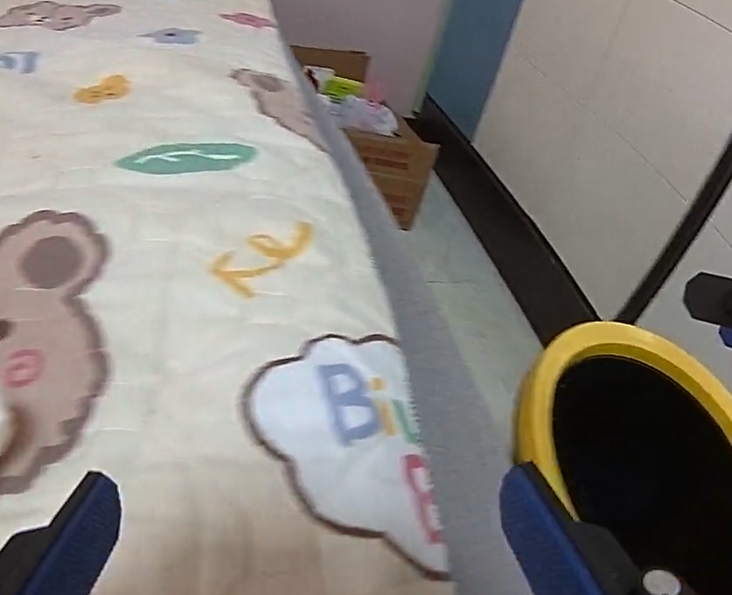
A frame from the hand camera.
Behind the surface at 16,178, at a greater camera distance, sits the surface at 13,56, by 17 centimetres.
The depth at the surface at 663,379 is 43 centimetres.
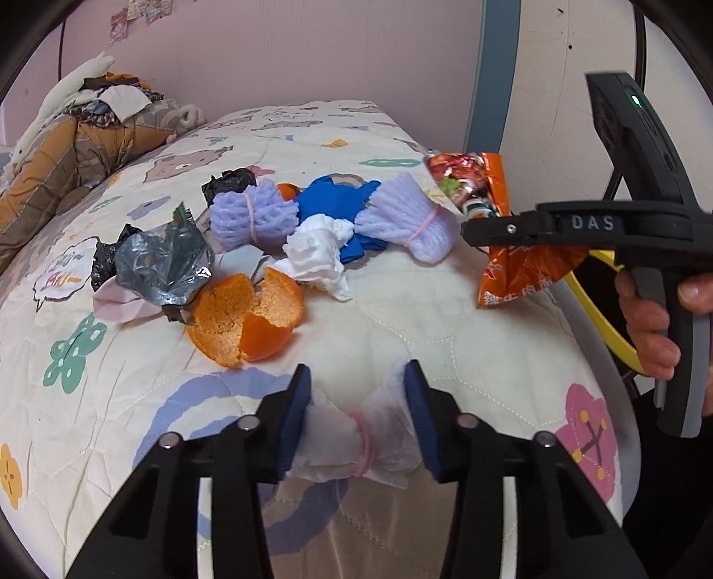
Behind the surface at 492,487, at a greater camera distance, sits the surface at 161,193, by 32 centimetres.
The depth at the surface at 470,354 is 16 centimetres.
